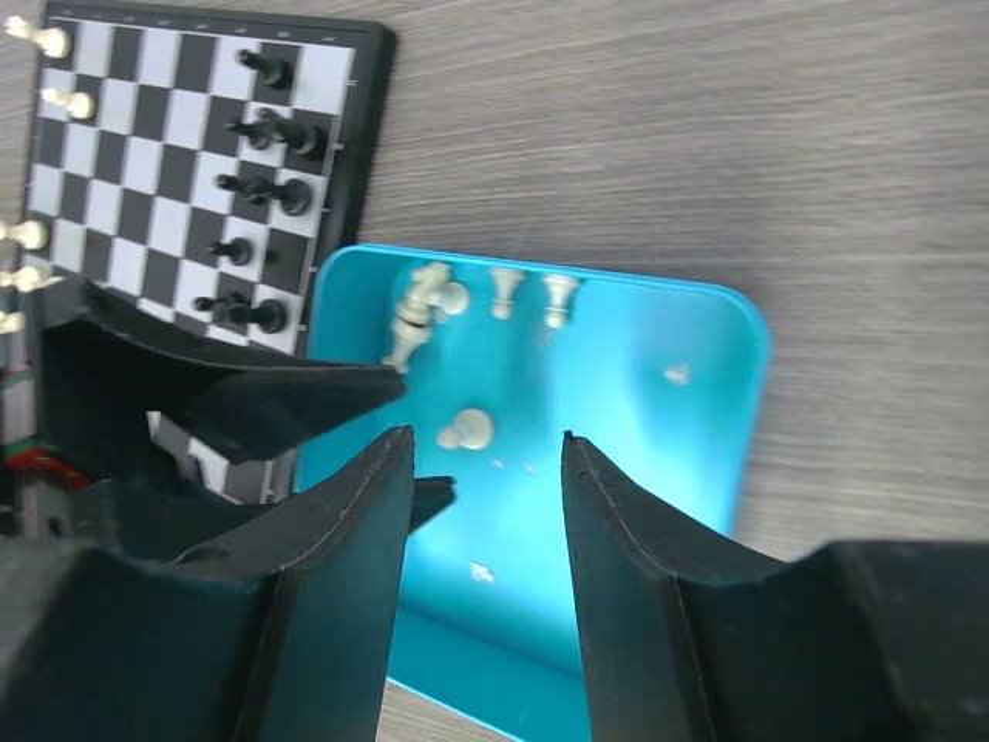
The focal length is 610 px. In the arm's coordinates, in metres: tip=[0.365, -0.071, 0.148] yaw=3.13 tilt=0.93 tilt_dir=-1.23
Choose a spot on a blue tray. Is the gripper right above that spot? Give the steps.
Blue tray: at (654, 367)
Going straight down, the gripper lands at: (612, 407)
Gap right in the picture ≈ 0.019 m
Gap up in the picture ≈ 0.018 m
Picture right, in the arm's axes = (cos(yaw), sin(yaw)) = (cos(3.13), sin(3.13)) = (-1.000, 0.012)
Picture up, in the arm's axes = (-sin(yaw), cos(yaw)) = (-0.012, -1.000)
Move = gap right × picture right + gap up × picture up = 0.019 × (-1.000, 0.012) + 0.018 × (-0.012, -1.000) = (-0.019, -0.018) m
New position = tip + move = (0.365, -0.071) + (-0.019, -0.018) = (0.346, -0.089) m
Distance to move = √((-0.019)² + (-0.018)²) = 0.026 m
Lined up (within 0.02 m)? 0.026 ≥ 0.02, so no
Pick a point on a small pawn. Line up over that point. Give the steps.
Small pawn: at (472, 428)
Going straight down, the gripper lands at: (612, 407)
Gap right in the picture ≈ -0.066 m
Gap up in the picture ≈ -0.013 m
Picture right, in the arm's axes = (cos(yaw), sin(yaw)) = (cos(3.13), sin(3.13)) = (-1.000, 0.012)
Picture up, in the arm's axes = (-sin(yaw), cos(yaw)) = (-0.012, -1.000)
Move = gap right × picture right + gap up × picture up = -0.066 × (-1.000, 0.012) + (-0.013) × (-0.012, -1.000) = (0.066, 0.012) m
New position = tip + move = (0.365, -0.071) + (0.066, 0.012) = (0.431, -0.059) m
Distance to move = √(0.066² + 0.012²) = 0.067 m
Already lined up (within 0.02 m)? 0.067 ≥ 0.02, so no
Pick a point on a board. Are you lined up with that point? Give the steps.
Board: at (125, 194)
Going straight down, the gripper lands at: (612, 407)
Gap right in the picture ≈ -0.305 m
Gap up in the picture ≈ 0.121 m
Picture right, in the arm's axes = (cos(yaw), sin(yaw)) = (cos(3.13), sin(3.13)) = (-1.000, 0.012)
Picture up, in the arm's axes = (-sin(yaw), cos(yaw)) = (-0.012, -1.000)
Move = gap right × picture right + gap up × picture up = -0.305 × (-1.000, 0.012) + 0.121 × (-0.012, -1.000) = (0.304, -0.125) m
New position = tip + move = (0.365, -0.071) + (0.304, -0.125) = (0.669, -0.196) m
Distance to move = √(0.304² + (-0.125)²) = 0.329 m
Lined up (within 0.02 m)? 0.329 ≥ 0.02, so no
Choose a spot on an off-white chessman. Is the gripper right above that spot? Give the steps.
Off-white chessman: at (53, 42)
Going straight down, the gripper lands at: (612, 407)
Gap right in the picture ≈ -0.363 m
Gap up in the picture ≈ 0.223 m
Picture right, in the arm's axes = (cos(yaw), sin(yaw)) = (cos(3.13), sin(3.13)) = (-1.000, 0.012)
Picture up, in the arm's axes = (-sin(yaw), cos(yaw)) = (-0.012, -1.000)
Move = gap right × picture right + gap up × picture up = -0.363 × (-1.000, 0.012) + 0.223 × (-0.012, -1.000) = (0.360, -0.227) m
New position = tip + move = (0.365, -0.071) + (0.360, -0.227) = (0.725, -0.298) m
Distance to move = √(0.360² + (-0.227)²) = 0.426 m
Lined up (within 0.02 m)? 0.426 ≥ 0.02, so no
